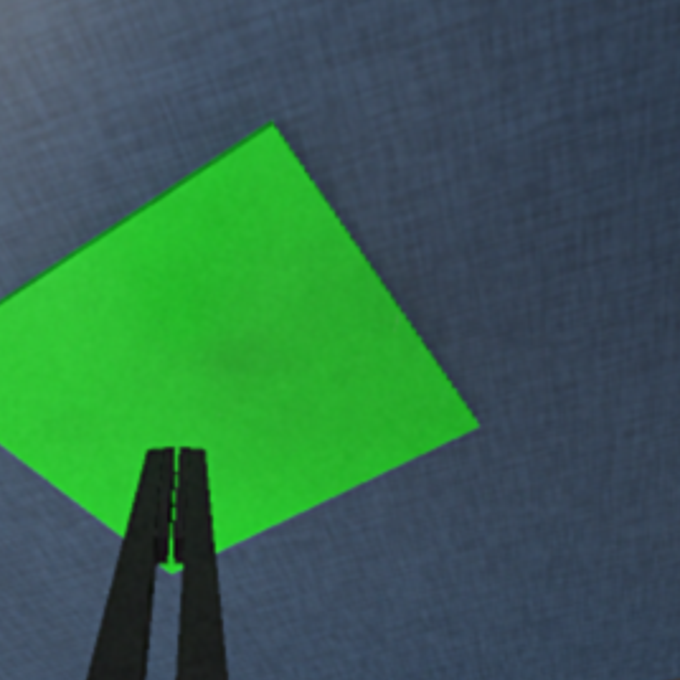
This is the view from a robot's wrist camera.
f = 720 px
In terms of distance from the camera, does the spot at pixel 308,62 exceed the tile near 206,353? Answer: nope
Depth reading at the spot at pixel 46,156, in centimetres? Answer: 13.7 cm
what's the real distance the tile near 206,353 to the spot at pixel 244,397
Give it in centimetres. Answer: 1.7 cm
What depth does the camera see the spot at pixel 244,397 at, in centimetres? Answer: 18.1 cm
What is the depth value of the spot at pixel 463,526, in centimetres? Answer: 23.4 cm
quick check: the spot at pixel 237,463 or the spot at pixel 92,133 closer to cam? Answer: the spot at pixel 92,133
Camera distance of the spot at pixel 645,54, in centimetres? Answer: 14.7 cm
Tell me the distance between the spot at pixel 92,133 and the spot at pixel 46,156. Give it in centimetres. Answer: 1.1 cm
